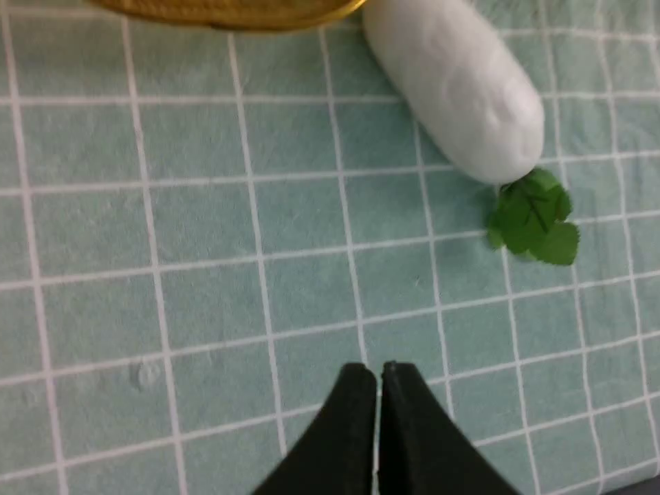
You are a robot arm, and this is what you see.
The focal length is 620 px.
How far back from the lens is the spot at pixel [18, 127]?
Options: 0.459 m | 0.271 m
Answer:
0.271 m
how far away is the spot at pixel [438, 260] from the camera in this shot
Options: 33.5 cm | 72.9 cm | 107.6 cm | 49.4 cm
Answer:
33.5 cm
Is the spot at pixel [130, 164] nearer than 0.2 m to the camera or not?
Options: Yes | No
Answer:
No
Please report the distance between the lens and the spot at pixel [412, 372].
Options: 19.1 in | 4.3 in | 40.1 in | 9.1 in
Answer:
4.3 in
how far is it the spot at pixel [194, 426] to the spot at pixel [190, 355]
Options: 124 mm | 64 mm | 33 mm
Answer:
33 mm
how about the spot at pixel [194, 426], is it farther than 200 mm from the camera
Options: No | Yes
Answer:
Yes
